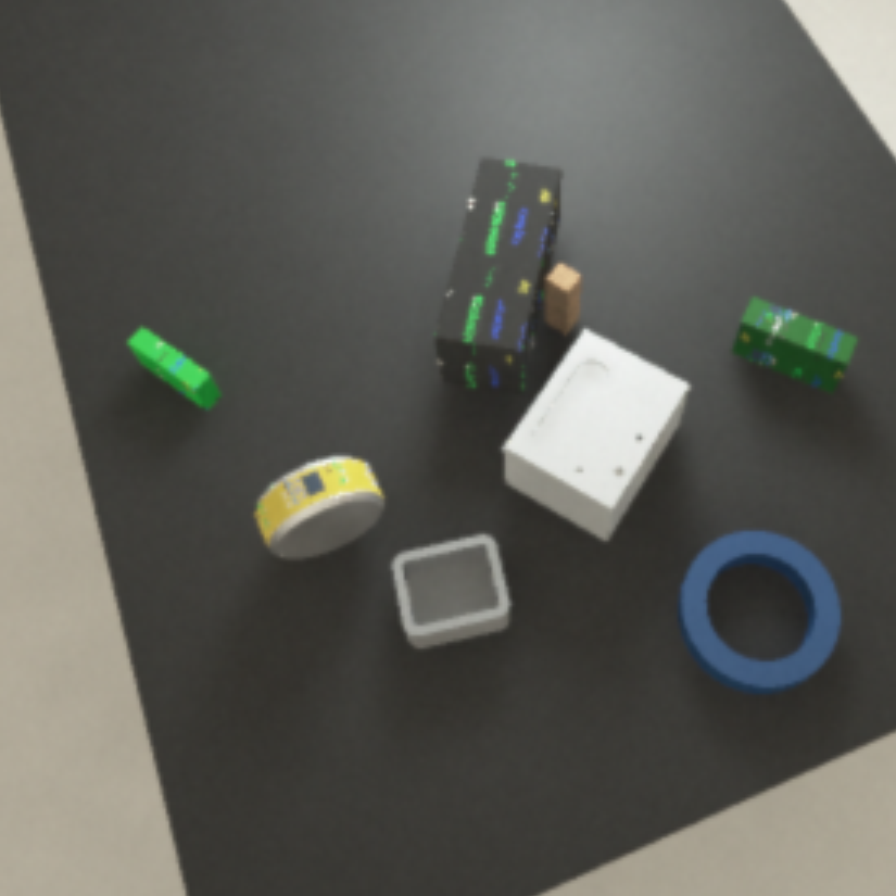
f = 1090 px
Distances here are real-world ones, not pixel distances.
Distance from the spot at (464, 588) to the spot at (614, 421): 16.0 cm
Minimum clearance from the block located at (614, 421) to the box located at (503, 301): 2.8 cm
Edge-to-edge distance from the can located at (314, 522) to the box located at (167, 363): 11.5 cm
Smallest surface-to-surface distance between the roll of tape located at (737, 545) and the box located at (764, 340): 13.8 cm
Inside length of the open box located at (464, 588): 6.0 cm
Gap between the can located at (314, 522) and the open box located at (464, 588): 3.5 cm
